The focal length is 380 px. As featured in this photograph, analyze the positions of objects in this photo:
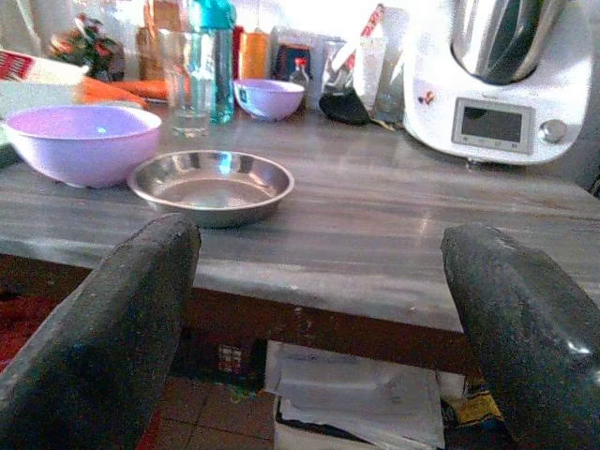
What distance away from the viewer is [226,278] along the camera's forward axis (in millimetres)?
282

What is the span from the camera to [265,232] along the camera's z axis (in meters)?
0.340

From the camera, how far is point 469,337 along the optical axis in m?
0.089

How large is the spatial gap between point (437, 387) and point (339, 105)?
620 millimetres

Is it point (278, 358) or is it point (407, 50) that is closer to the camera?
point (407, 50)

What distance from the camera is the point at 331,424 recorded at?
0.715 meters

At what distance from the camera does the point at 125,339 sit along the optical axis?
62 mm

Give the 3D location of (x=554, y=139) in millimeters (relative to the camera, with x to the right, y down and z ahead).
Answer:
(397, -122, 578)

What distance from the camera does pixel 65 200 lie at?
35.8 cm

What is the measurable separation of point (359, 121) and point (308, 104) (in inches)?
5.67

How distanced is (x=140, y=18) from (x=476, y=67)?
0.685 meters

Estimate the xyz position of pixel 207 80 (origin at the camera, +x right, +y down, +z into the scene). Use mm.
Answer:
(-137, -212, 578)

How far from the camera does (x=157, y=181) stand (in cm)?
38.1

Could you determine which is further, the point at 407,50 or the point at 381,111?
the point at 381,111

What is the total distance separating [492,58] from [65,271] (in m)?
0.658

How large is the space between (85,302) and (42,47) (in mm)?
1143

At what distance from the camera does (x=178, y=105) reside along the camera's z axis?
0.578 m

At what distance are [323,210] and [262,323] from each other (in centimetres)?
14.4

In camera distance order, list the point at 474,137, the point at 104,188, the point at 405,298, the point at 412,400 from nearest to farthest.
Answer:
the point at 405,298 → the point at 104,188 → the point at 474,137 → the point at 412,400

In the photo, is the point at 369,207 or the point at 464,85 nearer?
the point at 369,207

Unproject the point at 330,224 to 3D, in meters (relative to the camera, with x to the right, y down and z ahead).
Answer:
(0.032, 0.006, 0.367)

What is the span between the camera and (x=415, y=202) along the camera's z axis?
1.434ft

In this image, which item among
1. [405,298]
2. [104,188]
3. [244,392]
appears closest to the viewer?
[405,298]
